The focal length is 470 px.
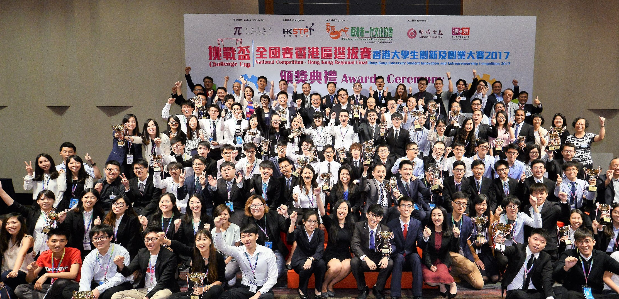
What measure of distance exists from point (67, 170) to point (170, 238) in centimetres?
171

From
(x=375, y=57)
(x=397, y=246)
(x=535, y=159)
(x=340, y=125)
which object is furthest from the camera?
(x=375, y=57)

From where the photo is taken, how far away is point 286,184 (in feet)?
17.0

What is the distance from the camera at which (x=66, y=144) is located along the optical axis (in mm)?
5667

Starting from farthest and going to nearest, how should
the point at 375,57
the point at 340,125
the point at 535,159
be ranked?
the point at 375,57, the point at 340,125, the point at 535,159

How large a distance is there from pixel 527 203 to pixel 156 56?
21.0 feet

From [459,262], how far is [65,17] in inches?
299

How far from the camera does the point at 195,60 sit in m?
7.58

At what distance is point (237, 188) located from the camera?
5081mm

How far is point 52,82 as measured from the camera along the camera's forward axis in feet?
27.9

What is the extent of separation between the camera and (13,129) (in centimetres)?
867

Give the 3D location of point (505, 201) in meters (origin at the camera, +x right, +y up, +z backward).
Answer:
(1.88, -0.50, -4.36)

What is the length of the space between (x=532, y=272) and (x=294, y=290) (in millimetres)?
2136

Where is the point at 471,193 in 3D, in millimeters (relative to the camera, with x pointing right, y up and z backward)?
(1780, -489, -5032)

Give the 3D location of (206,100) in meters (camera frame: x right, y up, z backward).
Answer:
(-1.52, 0.72, -7.12)

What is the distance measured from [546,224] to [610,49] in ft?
16.3

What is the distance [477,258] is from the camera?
14.5 ft

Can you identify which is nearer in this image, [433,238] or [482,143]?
[433,238]

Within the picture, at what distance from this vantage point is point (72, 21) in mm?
8359

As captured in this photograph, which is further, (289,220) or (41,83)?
(41,83)

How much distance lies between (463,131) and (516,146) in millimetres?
663

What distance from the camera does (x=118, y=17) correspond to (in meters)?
8.29
